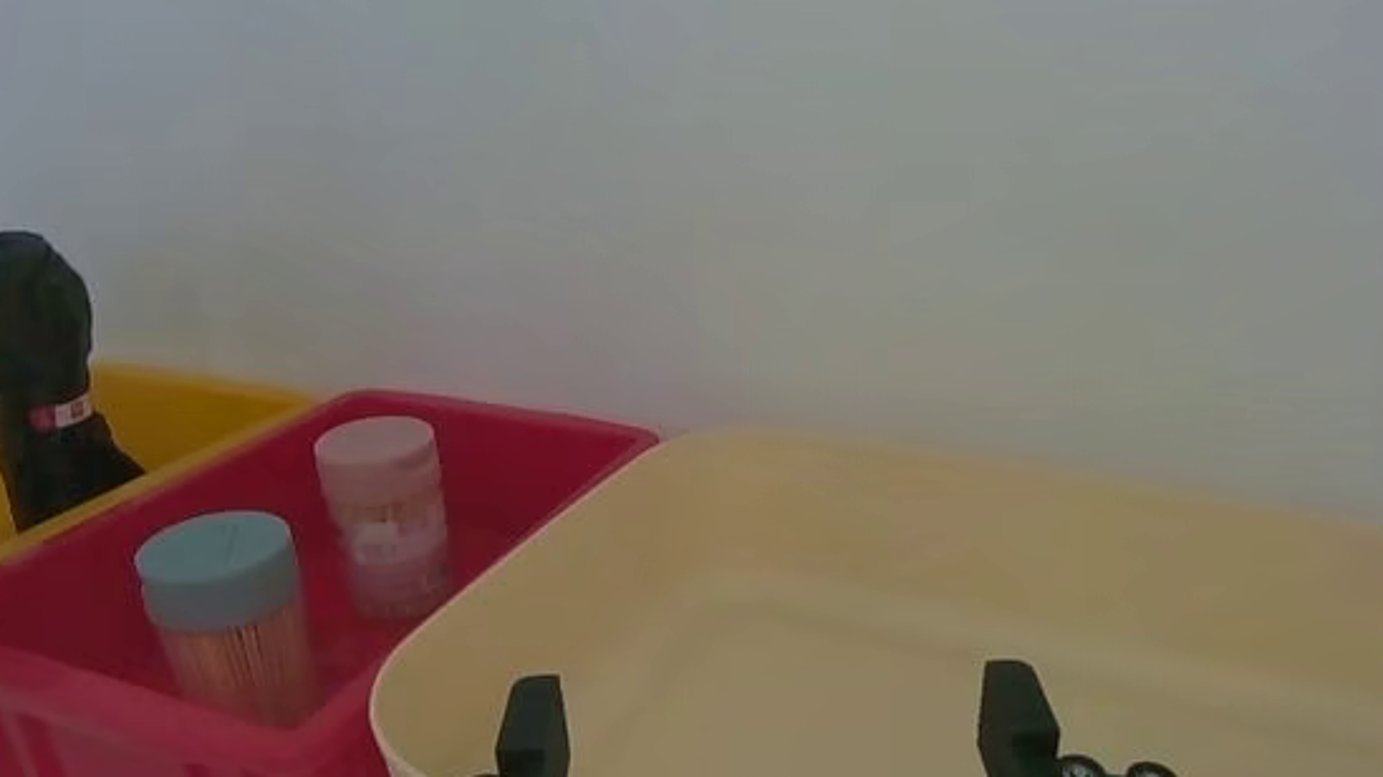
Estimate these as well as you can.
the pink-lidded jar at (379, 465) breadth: 4.4 centimetres.
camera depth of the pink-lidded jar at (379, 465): 40.8 centimetres.
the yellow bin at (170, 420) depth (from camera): 53.6 centimetres.
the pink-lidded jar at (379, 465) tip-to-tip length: 8.8 centimetres.
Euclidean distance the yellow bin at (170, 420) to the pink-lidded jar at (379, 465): 20.7 centimetres.
